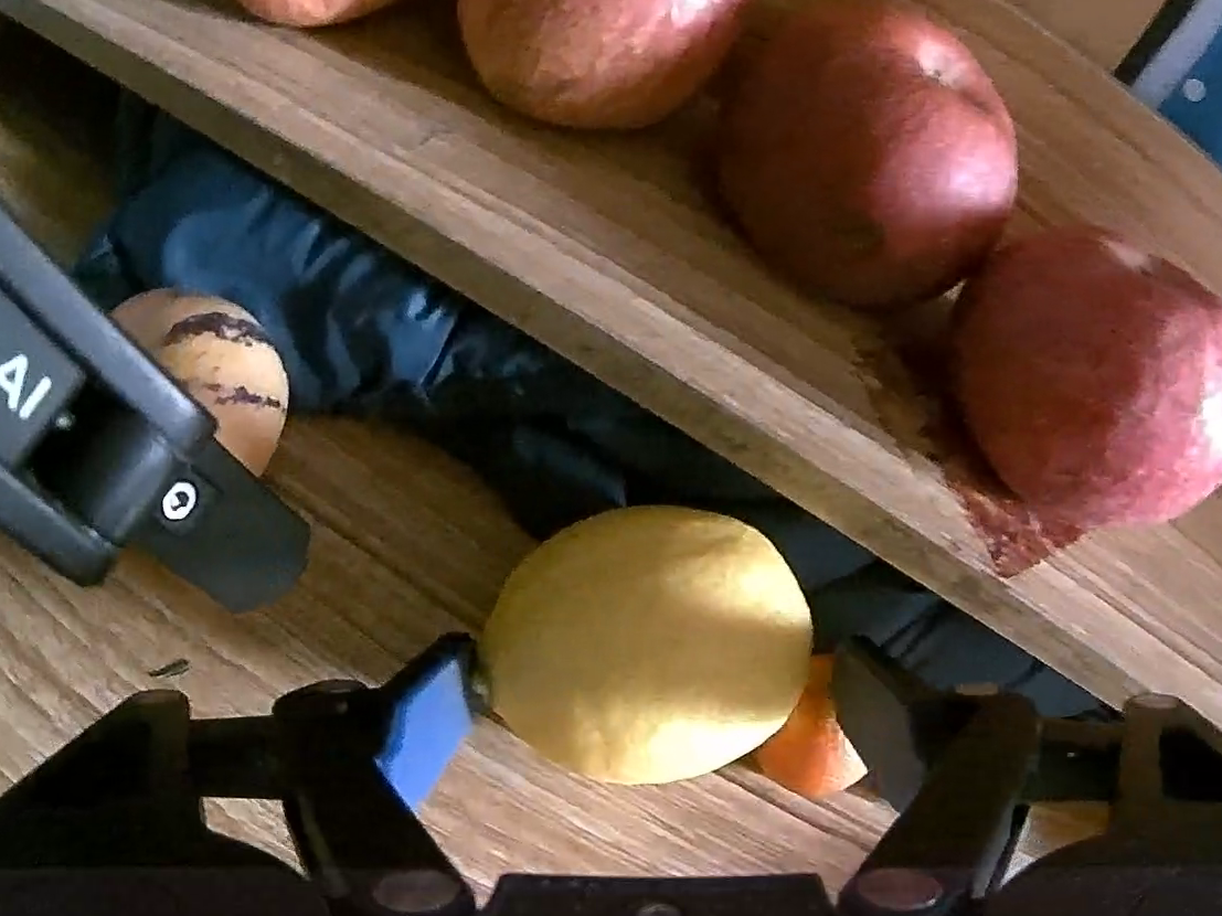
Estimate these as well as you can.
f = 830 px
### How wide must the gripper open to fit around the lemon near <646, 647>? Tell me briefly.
Roughly 60mm.

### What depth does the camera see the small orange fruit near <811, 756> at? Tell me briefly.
Around 164mm.

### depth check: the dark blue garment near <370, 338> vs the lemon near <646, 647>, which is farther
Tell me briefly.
The dark blue garment, I'd say.

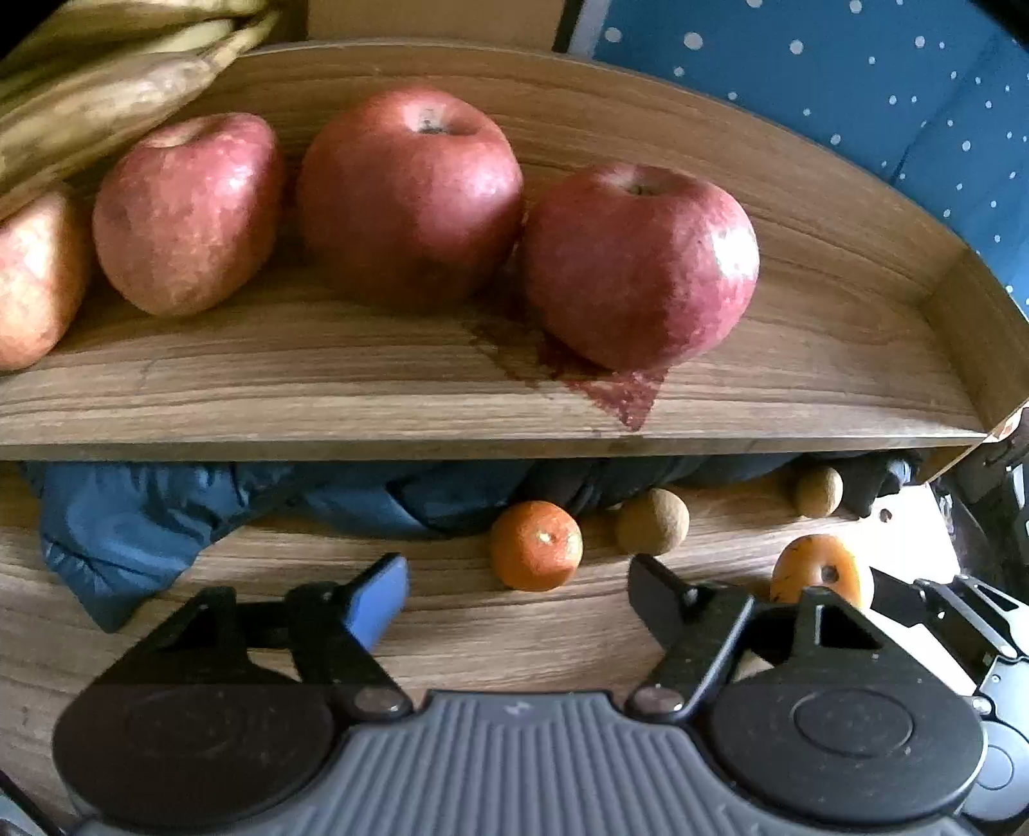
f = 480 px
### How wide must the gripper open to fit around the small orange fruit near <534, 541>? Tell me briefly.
Roughly 32mm.

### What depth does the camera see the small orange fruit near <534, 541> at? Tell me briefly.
Around 157mm.

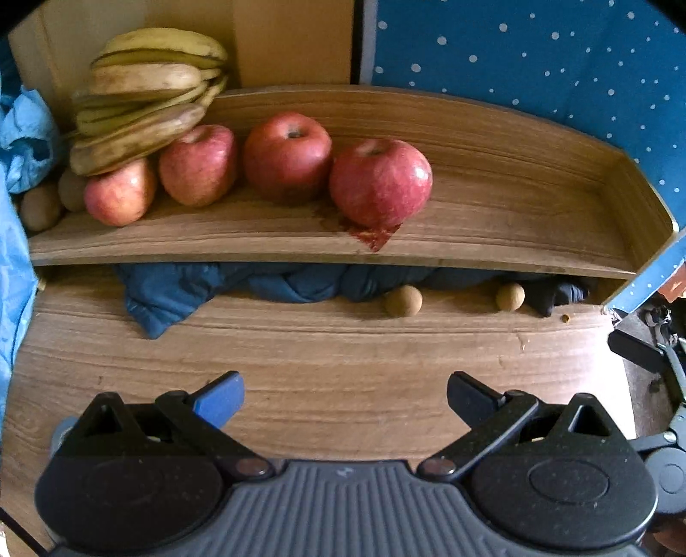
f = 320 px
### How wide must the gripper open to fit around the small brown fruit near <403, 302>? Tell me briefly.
Roughly 31mm.

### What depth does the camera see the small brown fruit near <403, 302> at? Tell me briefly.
Around 253mm.

